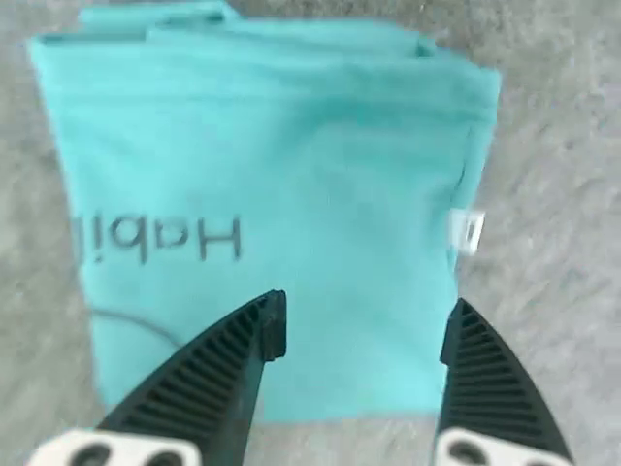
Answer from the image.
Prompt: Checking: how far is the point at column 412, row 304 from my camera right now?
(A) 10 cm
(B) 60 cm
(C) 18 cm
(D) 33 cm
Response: C

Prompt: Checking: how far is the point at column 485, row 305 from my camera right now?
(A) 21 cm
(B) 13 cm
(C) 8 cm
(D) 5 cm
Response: A

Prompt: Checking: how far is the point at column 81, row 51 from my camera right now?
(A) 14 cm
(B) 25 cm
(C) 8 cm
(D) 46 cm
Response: A

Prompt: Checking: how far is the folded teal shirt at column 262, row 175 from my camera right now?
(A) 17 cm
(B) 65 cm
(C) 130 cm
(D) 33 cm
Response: A

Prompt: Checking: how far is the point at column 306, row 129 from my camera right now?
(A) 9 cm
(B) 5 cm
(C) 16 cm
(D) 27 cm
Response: C

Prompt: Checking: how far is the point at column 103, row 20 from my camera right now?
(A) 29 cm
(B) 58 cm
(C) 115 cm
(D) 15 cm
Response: D

